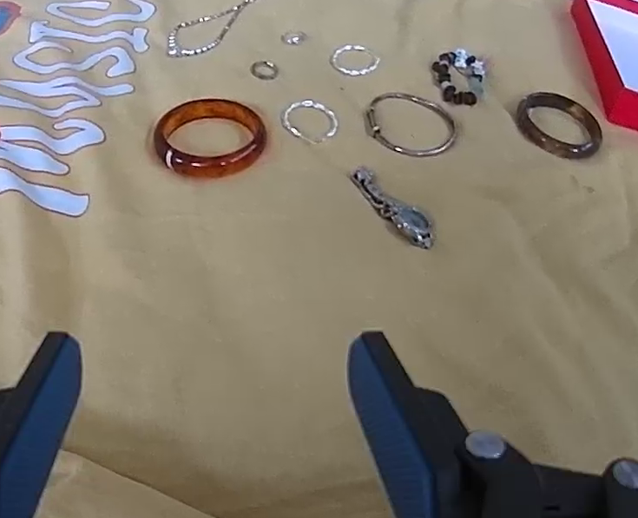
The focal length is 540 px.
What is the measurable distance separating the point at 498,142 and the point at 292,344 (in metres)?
0.229

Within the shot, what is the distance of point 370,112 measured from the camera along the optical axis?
1.253ft

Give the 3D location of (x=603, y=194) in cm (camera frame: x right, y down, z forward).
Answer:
(21.5, -4.1, 35.6)

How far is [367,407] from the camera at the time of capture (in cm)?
10.7

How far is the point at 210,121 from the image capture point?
1.161 ft

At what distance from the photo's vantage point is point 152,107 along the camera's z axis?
358 mm

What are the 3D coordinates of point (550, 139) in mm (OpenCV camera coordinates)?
(182, -86, 377)

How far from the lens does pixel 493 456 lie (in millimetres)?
81

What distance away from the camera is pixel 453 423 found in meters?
0.091

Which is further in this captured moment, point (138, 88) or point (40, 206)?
point (138, 88)

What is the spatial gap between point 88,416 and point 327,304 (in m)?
0.132

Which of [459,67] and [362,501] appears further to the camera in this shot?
[459,67]

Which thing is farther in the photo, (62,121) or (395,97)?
(395,97)

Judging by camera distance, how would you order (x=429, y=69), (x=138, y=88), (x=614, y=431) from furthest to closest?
(x=429, y=69) → (x=138, y=88) → (x=614, y=431)

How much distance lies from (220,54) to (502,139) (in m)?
0.236

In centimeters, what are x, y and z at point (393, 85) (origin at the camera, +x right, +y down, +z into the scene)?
(6.3, -13.6, 40.7)

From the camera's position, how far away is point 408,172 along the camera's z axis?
0.351 m

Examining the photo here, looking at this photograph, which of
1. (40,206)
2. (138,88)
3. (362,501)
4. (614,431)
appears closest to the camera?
(362,501)

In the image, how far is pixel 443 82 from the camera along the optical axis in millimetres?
414

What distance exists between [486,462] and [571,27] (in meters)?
0.562

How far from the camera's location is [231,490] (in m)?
0.217

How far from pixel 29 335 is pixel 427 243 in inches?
8.97

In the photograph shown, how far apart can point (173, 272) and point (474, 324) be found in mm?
166
